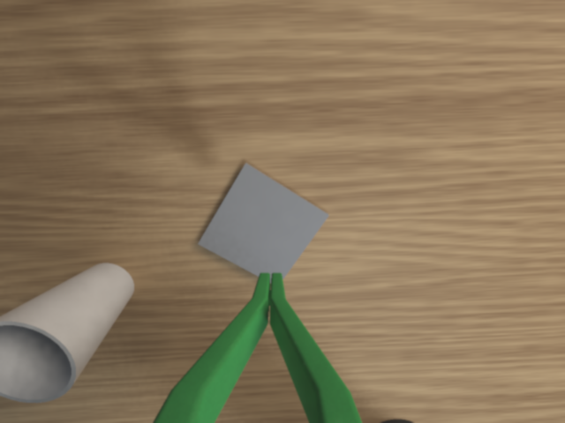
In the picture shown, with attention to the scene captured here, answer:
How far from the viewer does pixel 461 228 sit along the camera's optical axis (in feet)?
0.836

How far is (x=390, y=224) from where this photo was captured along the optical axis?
0.823ft

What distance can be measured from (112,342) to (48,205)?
16.0 cm

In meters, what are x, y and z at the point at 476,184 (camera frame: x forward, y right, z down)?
(0.242, 0.185, -0.026)

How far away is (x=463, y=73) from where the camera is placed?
0.214 m

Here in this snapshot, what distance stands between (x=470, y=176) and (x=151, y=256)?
12.55 inches

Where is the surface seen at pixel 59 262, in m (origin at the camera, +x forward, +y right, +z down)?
(0.252, -0.221, 0.050)

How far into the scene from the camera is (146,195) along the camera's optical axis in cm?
23.5

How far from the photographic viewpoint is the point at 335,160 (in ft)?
0.759

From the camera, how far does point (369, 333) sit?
0.289 meters

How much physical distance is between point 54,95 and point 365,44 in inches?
10.17

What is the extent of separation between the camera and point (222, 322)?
27.8cm

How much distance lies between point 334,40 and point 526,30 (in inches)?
6.18

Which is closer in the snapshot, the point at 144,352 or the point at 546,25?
the point at 546,25

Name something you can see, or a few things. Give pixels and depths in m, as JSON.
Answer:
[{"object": "tile", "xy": [262, 225], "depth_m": 0.241}, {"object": "cup", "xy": [68, 324], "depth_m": 0.176}]

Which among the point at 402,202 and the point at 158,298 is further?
the point at 158,298

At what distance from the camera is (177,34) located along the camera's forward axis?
0.199 metres
